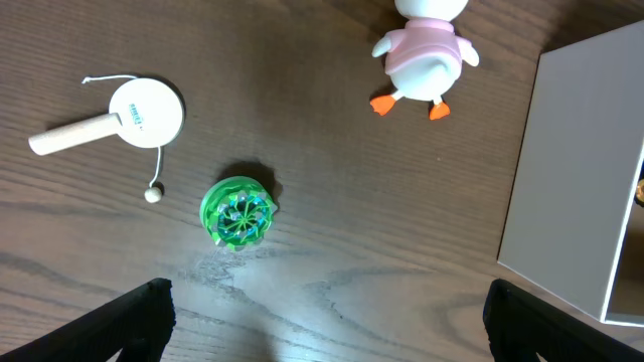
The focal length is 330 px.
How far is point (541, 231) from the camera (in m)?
0.25
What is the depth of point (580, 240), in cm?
21.4
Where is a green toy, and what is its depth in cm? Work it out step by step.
Location: (237, 205)
Edge pixels: (217, 183), (258, 242)
Apparent size = √((258 - 217)² + (242 - 183)²) = 72 px
Physical size ≈ 5.3 cm
Distance = focal length × physical size / apparent size = 330 × 5.3 / 72 = 24.3 cm
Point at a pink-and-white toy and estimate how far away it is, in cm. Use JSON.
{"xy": [428, 51], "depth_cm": 21.9}
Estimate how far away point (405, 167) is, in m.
0.28
